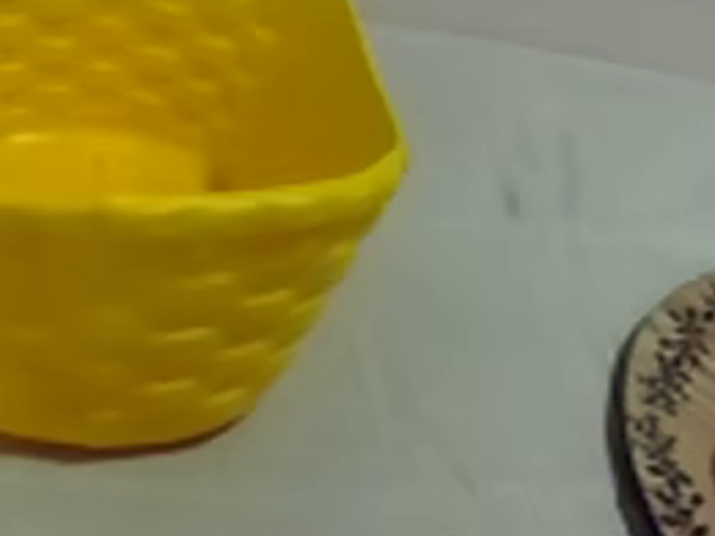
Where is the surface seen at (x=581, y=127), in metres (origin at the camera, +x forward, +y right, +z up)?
(0.634, 0.135, 0.086)

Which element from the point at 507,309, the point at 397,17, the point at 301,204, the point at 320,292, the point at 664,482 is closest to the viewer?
the point at 301,204

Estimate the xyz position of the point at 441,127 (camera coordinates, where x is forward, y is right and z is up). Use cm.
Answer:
(59.7, 4.7, 7.9)

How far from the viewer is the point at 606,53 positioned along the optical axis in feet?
2.406

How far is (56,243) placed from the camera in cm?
28.5

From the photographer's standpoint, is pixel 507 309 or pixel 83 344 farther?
pixel 507 309

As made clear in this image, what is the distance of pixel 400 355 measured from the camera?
17.13 inches

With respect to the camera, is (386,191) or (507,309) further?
(507,309)

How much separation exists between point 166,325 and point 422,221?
0.723ft

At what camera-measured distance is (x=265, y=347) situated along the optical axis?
1.138 feet

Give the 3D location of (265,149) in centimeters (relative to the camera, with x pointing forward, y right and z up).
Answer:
(48.2, -4.2, 5.4)

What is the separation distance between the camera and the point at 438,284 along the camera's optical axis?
0.478 m

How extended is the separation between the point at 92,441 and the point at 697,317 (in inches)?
11.24

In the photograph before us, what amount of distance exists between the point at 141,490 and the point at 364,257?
0.172 metres

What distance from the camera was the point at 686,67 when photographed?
0.744 metres

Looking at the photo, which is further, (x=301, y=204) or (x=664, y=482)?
(x=664, y=482)

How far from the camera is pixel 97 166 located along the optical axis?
0.494 metres

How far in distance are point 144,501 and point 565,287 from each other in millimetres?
237

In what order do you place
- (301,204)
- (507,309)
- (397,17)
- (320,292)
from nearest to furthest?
1. (301,204)
2. (320,292)
3. (507,309)
4. (397,17)

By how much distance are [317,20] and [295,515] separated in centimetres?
21.7

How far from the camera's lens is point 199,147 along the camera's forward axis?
514 millimetres

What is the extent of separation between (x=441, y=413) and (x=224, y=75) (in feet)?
0.647

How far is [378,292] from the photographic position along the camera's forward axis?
18.25 inches
